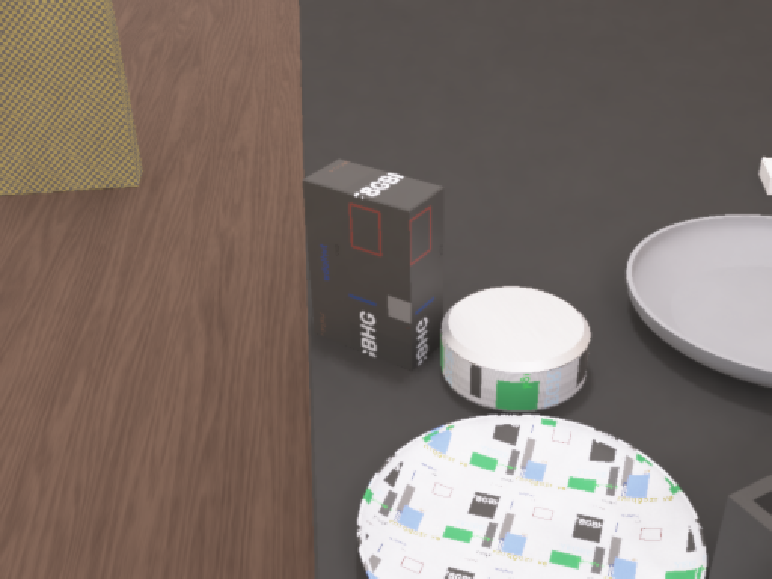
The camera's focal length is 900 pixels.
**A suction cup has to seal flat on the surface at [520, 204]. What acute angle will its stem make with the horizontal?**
around 90 deg

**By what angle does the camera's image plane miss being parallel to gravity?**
around 32 deg

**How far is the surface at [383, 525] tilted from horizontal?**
around 23 deg

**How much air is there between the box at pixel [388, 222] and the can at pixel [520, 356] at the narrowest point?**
around 0.7 centimetres

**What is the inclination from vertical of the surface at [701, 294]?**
around 90 deg

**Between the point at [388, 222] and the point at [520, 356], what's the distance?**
around 10.3 centimetres

